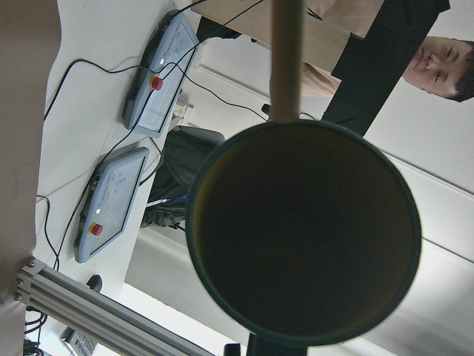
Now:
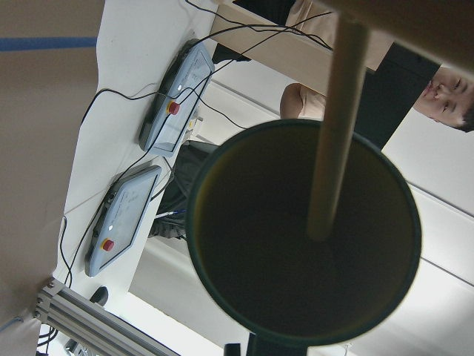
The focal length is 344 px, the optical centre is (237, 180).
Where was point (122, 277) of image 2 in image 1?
[116, 265]
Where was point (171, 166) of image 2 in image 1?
[160, 149]
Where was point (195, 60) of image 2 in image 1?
[177, 32]
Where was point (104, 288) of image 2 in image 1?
[98, 276]
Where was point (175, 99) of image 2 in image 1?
[157, 73]
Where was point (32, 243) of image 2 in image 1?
[5, 217]
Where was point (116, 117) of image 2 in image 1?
[95, 92]
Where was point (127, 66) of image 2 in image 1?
[103, 35]
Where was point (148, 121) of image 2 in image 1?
[131, 97]
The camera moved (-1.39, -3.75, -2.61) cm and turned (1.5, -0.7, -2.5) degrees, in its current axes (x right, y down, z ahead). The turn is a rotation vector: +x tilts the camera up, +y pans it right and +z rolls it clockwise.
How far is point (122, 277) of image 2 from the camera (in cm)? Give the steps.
In image 1: (116, 265)
Lens distortion: small
Corrected for the turn = (116, 265) rotated by (-1.5, 0.7, 2.5) degrees = (116, 269)
Disparity in y = 269 - 277 = -8 px, too small to triangulate
Estimated depth ≈ 133.0 cm
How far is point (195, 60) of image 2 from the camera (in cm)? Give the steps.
In image 1: (177, 32)
Lens distortion: small
Corrected for the turn = (177, 32) rotated by (-1.5, 0.7, 2.5) degrees = (188, 40)
Disparity in y = 40 - 60 = -20 px
Pixels from centre = 40 - 180 = -140 px
Depth = (focal length * move down - pixels from centre * move ahead) / disparity = (344 * (-3.75) - (-140) * (-2.61)) / (-20) = (-1290 - 365.4) / (-20) = -1655.4 / (-20) = 82.8 cm
